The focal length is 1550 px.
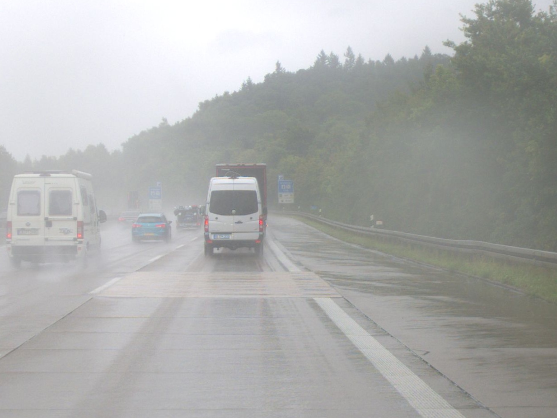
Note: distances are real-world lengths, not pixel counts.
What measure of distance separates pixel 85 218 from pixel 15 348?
2136cm

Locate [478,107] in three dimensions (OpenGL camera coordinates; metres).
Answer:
(7.70, 3.87, -59.82)

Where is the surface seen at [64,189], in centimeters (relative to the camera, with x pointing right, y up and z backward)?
(-524, 48, -3776)

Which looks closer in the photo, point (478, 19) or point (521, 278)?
point (521, 278)

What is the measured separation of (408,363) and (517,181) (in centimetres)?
3831

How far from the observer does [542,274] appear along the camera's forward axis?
29461mm

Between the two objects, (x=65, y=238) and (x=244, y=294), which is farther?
(x=244, y=294)

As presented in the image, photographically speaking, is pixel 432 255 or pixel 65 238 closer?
pixel 65 238

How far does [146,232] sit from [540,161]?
27141mm

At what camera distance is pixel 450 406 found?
12104 millimetres

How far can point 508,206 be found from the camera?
2290 inches

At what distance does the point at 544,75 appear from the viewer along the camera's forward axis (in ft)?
142

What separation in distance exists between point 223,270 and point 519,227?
1134 cm

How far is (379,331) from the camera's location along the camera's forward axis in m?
19.1

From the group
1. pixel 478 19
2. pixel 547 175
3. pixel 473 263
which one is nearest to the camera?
pixel 473 263

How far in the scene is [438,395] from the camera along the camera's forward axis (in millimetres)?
12633

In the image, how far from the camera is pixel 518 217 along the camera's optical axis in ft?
190

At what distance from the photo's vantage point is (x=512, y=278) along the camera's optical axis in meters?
31.0

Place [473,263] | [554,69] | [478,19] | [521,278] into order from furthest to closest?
[478,19]
[554,69]
[473,263]
[521,278]

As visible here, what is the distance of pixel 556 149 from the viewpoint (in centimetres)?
4515

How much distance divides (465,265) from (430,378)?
2342 centimetres

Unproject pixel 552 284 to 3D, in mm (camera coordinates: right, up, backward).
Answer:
(4871, -1323, -27622)

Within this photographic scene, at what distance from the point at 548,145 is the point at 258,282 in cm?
1015
